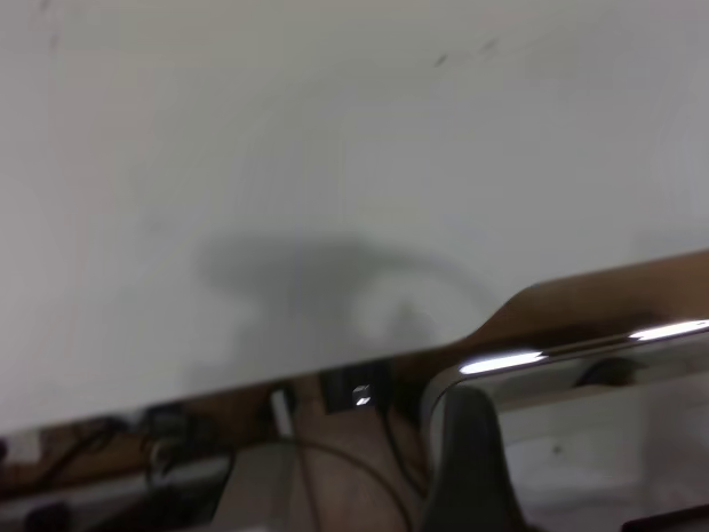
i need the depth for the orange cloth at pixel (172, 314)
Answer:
not in this picture
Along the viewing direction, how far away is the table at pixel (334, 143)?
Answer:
391 mm
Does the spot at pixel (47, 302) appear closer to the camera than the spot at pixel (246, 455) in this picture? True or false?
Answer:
true
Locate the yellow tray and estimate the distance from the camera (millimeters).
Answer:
can't see any yellow tray
